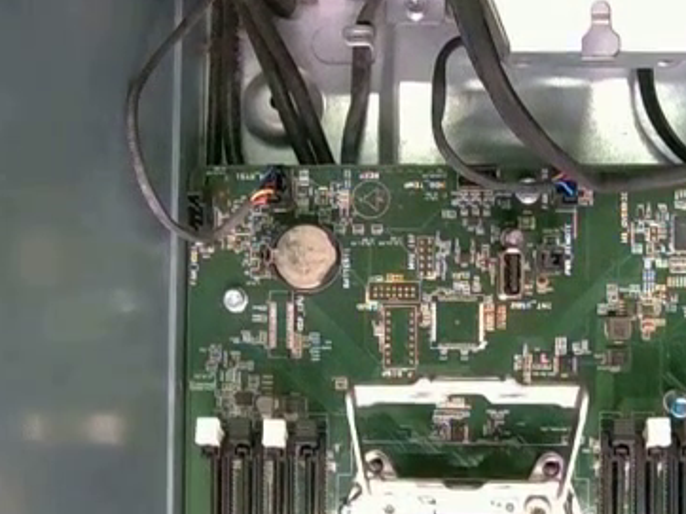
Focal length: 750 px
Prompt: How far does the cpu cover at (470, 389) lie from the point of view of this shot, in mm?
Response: 236 mm

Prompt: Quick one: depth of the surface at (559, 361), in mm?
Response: 232 mm

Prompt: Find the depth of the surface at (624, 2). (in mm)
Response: 156 mm

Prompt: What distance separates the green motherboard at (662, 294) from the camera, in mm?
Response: 229 mm

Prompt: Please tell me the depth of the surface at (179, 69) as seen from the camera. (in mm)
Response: 248 mm

